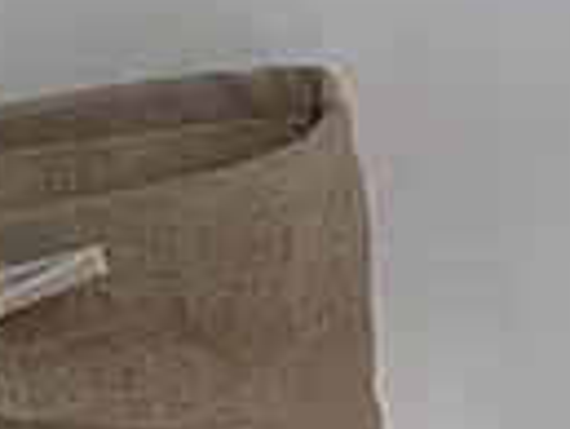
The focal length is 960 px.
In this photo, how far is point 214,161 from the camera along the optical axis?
0.24 m

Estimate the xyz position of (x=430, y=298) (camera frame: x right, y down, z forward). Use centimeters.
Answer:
(4.9, 2.9, 32.5)

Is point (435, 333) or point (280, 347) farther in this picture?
point (435, 333)

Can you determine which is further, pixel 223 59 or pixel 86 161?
pixel 223 59

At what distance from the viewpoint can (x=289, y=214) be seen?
251 mm

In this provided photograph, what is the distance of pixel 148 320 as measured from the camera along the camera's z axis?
240 mm

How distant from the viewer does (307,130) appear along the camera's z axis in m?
0.26

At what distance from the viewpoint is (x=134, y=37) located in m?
0.25

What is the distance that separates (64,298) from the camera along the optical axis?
23.1 cm

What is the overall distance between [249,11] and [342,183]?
0.05 metres

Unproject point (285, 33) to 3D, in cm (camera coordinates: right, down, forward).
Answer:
(0.0, -5.1, 27.1)

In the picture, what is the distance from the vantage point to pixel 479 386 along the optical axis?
1.140 feet

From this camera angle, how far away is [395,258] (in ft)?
1.02

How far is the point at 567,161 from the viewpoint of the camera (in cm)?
35.0

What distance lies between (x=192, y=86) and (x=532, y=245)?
159 millimetres

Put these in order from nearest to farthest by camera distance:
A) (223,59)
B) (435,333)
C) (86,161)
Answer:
(86,161) < (223,59) < (435,333)

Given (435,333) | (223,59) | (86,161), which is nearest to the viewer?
(86,161)

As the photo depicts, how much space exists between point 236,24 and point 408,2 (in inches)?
2.40

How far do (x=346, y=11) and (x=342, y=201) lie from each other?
59mm

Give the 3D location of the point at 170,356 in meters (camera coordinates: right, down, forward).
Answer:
(-0.030, 0.037, 0.247)

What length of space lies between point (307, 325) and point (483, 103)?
0.10 meters

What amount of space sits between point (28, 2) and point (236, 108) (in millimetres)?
58
